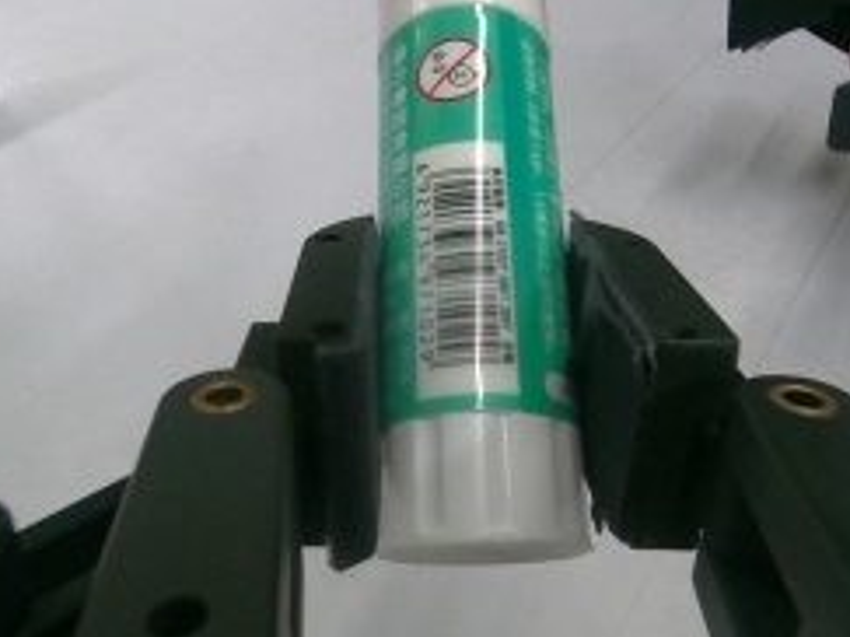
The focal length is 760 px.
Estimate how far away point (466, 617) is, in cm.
18.5
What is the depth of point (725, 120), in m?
0.35
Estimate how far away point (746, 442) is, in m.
0.07
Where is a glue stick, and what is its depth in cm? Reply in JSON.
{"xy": [484, 488], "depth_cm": 8.1}
